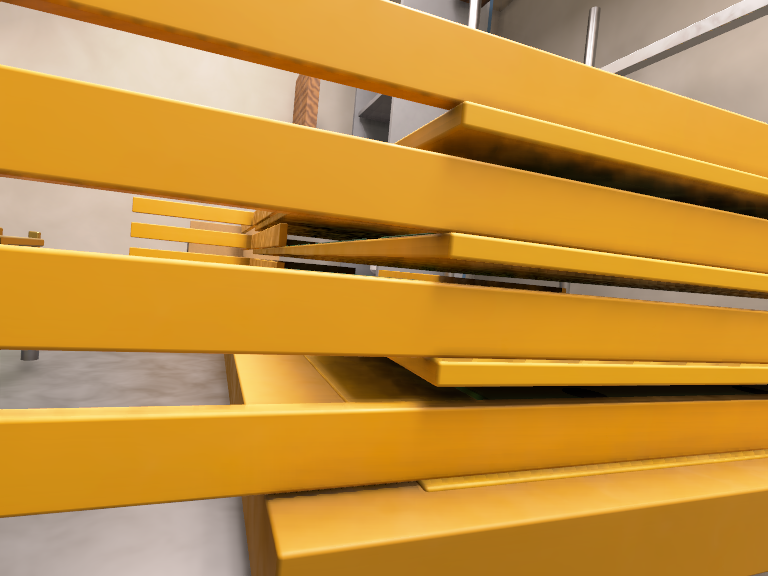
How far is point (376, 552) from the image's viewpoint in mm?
165

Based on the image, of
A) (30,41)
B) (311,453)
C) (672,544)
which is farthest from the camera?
(30,41)

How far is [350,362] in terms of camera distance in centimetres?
45.7

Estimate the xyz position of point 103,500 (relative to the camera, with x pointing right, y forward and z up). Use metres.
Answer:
(-0.102, 0.164, -0.077)

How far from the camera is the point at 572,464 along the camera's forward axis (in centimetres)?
24.3

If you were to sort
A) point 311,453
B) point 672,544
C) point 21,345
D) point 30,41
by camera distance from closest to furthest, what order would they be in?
point 21,345
point 311,453
point 672,544
point 30,41

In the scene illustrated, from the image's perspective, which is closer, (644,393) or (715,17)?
(644,393)

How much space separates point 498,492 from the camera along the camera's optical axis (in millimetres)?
212

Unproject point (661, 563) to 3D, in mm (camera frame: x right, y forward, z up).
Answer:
(135, 220, -134)

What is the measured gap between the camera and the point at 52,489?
15.8 centimetres

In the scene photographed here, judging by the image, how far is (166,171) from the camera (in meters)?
0.164

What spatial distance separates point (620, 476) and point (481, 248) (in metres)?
0.149

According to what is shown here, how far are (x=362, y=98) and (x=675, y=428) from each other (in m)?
2.512

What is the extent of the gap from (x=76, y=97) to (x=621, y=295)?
2325 millimetres

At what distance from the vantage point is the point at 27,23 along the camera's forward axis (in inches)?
90.67

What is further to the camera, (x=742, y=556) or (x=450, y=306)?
(x=742, y=556)

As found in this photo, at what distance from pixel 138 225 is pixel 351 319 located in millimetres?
1034

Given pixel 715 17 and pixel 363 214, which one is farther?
pixel 715 17

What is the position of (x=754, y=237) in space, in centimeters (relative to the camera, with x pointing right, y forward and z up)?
(23.1, 28.3, 3.2)

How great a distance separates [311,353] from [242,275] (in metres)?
0.042

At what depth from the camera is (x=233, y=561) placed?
0.872 feet

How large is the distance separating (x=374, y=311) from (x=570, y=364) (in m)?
0.109

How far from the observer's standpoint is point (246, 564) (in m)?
0.264
